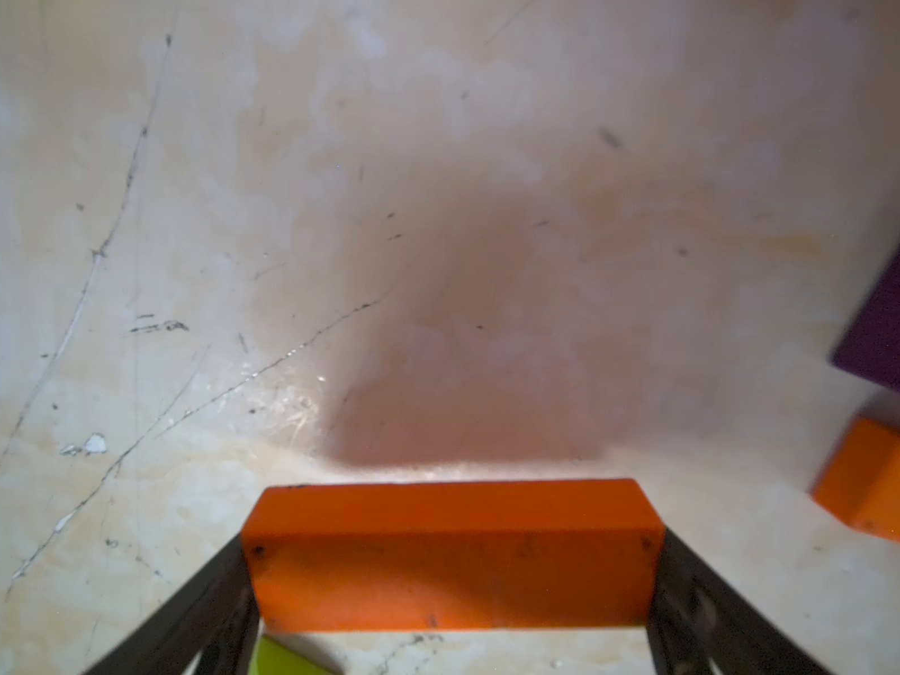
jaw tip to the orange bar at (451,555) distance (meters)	0.012
